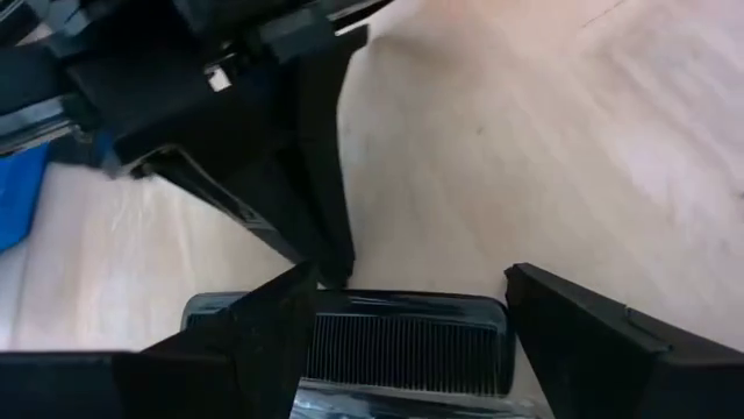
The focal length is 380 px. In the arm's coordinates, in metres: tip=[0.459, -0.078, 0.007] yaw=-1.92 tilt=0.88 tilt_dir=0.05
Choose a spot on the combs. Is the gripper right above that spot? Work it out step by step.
Combs: pixel (407, 350)
Spot straight below the gripper: (414, 278)
Gap right in the image ≈ -0.002 m
Gap up in the image ≈ -0.020 m
Image right, in the arm's axes = (cos(yaw), sin(yaw)) = (cos(-1.92), sin(-1.92)) = (-0.342, -0.940)
Image up, in the arm's axes = (-sin(yaw), cos(yaw)) = (0.940, -0.342)
Move = gap right × image right + gap up × image up = -0.002 × (-0.342, -0.940) + (-0.020) × (0.940, -0.342) = (-0.018, 0.009) m
Target = tip + move = (0.459, -0.078) + (-0.018, 0.009) = (0.441, -0.069) m
Distance to move = √((-0.018)² + 0.009²) = 0.02012 m
Lined up (within 0.02 m)? 0.02012 ≥ 0.02, so no
